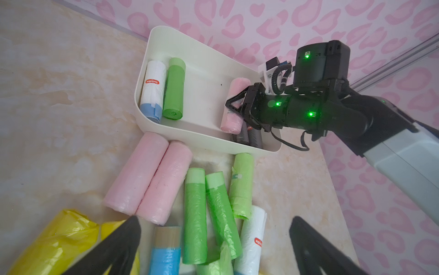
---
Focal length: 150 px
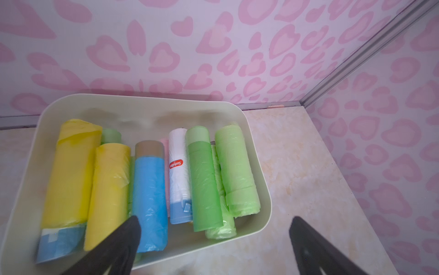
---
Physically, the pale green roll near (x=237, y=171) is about 13.3 centimeters in length.
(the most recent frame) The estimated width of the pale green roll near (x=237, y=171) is 4.8 centimeters.
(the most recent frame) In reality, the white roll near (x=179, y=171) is 3.2 centimeters wide.
